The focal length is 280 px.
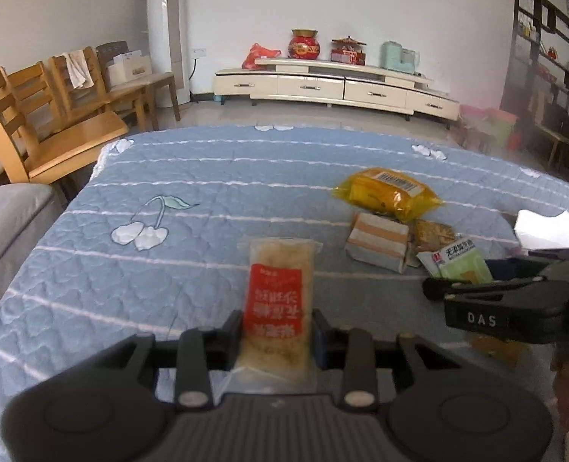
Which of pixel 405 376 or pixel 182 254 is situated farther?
pixel 182 254

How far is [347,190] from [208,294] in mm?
170

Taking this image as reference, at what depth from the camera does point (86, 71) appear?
4.313ft

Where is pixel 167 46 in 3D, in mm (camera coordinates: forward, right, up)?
(1988, -1021, 1677)

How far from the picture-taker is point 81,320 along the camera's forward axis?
0.549 feet

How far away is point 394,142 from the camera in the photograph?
438 mm

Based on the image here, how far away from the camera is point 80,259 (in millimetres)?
216

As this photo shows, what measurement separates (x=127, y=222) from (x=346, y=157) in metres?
0.288

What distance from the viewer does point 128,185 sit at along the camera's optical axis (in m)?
0.320

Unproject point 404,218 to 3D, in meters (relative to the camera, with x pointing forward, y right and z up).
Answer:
(0.241, 0.108, 0.012)

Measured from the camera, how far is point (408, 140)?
0.453 m

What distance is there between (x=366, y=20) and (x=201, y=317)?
107.91 inches

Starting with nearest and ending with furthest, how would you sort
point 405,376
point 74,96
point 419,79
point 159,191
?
1. point 405,376
2. point 159,191
3. point 74,96
4. point 419,79

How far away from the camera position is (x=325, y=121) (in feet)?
6.842

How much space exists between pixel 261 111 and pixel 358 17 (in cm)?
127.3

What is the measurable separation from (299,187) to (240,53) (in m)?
2.592

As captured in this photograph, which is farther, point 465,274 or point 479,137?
point 479,137

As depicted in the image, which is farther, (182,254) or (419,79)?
(419,79)

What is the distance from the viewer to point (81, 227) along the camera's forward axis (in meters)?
0.254

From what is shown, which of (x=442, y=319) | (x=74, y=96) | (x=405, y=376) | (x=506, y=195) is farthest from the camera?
(x=74, y=96)

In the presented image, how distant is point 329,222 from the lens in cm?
26.2

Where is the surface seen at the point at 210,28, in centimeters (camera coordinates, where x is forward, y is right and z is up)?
(212.4, -67.6, 193.9)

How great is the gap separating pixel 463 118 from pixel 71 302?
2.712 meters
